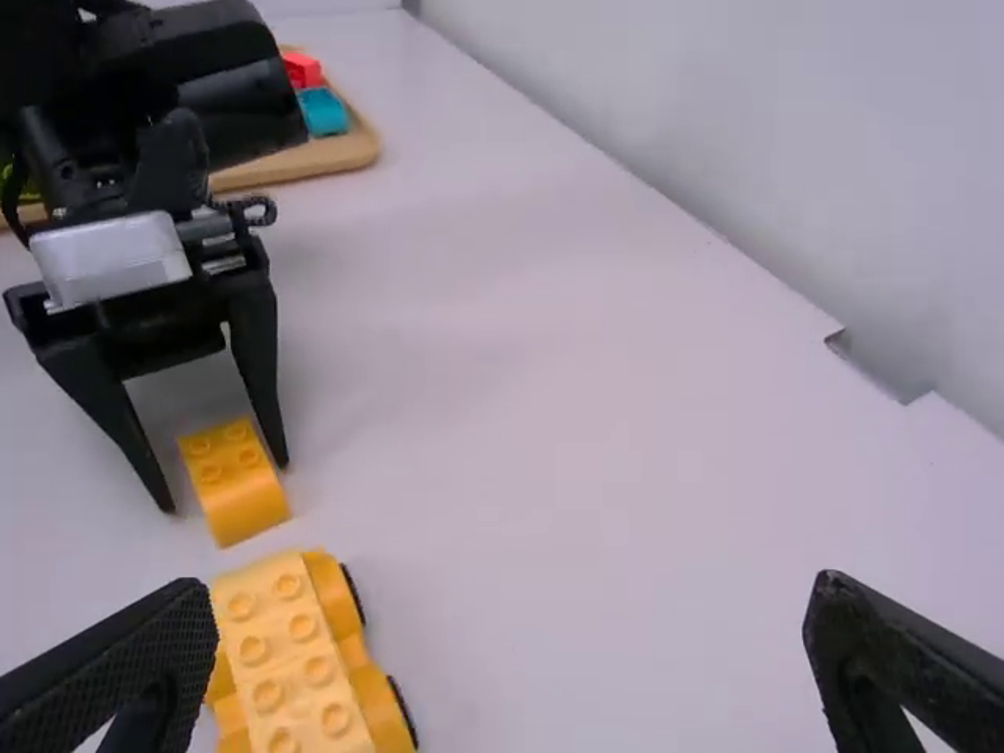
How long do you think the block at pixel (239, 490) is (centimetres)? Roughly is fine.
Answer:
5
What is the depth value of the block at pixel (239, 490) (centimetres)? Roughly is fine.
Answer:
26
